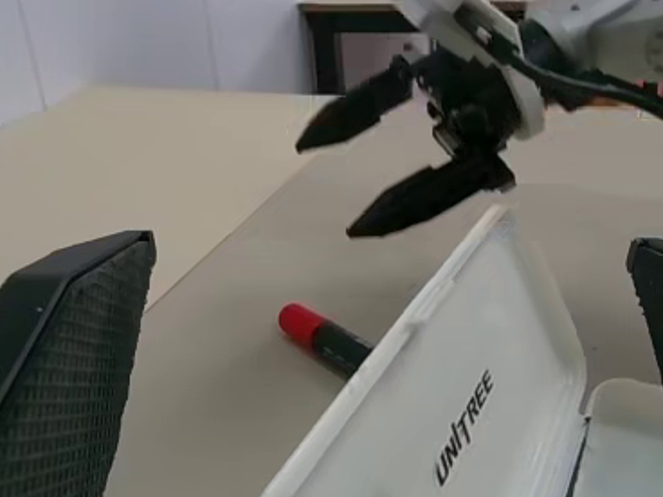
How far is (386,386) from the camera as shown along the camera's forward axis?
0.662 ft

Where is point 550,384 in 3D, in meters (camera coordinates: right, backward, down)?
(0.090, -0.295, 0.056)

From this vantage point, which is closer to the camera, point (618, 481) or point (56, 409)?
point (56, 409)

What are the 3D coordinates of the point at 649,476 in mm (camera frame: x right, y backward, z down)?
(125, -280, 90)

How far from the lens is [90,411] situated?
0.260 feet

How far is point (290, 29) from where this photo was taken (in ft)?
3.710

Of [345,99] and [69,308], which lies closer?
[69,308]

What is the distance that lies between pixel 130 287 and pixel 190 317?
0.339m

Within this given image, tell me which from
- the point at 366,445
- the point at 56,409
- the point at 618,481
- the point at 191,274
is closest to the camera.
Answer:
the point at 56,409

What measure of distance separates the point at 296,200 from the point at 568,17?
0.292 meters

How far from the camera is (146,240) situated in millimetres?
103

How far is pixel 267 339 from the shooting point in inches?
15.62

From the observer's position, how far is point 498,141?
0.333 meters

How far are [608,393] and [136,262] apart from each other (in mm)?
280

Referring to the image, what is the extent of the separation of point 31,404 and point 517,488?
0.726ft

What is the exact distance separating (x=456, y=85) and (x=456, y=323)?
134 mm

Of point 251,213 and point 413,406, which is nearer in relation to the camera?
point 413,406

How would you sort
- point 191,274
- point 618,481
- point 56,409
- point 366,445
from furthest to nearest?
point 191,274 → point 618,481 → point 366,445 → point 56,409

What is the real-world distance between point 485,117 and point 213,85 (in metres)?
0.732

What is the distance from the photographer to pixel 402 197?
35.3 cm

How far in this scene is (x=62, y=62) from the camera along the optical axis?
805mm

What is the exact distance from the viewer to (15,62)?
760 millimetres

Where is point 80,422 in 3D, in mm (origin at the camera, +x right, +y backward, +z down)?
(-26, -76, 18)
